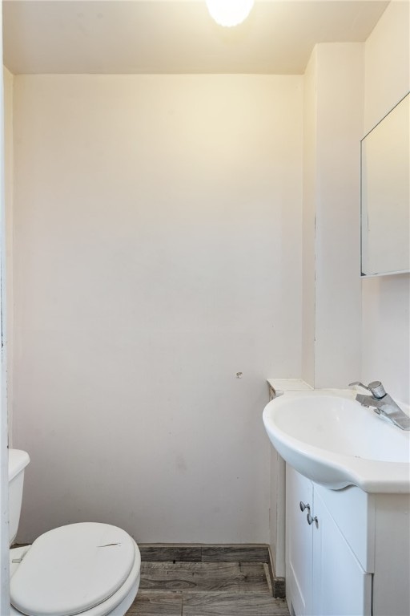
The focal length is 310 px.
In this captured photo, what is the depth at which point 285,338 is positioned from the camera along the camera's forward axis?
4.87 ft

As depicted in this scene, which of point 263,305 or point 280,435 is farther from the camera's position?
point 263,305

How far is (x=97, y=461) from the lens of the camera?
1.50 m

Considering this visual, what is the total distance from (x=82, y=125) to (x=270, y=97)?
2.96 ft

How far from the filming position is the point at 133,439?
4.92ft

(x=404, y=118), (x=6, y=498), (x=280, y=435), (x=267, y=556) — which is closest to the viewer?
(x=6, y=498)

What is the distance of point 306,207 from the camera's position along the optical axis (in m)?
1.43

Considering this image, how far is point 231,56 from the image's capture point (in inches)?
52.7

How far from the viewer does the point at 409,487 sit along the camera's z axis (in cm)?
61

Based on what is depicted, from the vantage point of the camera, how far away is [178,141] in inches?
57.4

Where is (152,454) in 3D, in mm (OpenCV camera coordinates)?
(-256, 712, 1498)

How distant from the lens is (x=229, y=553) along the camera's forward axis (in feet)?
4.85

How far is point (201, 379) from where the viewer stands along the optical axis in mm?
1490

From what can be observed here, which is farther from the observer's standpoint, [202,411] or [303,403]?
[202,411]

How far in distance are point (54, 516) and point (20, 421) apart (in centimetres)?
49

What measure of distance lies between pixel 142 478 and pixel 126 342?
2.19ft

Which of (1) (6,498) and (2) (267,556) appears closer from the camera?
(1) (6,498)

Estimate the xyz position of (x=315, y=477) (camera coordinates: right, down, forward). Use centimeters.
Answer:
(27, 41, 75)

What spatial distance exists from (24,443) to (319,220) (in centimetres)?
174

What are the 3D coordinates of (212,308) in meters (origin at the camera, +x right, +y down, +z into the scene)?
(0.04, 0.00, 1.48)

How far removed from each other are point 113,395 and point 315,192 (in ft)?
4.32

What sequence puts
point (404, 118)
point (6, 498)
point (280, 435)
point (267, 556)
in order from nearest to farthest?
point (6, 498), point (280, 435), point (404, 118), point (267, 556)

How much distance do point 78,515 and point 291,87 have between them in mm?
2300
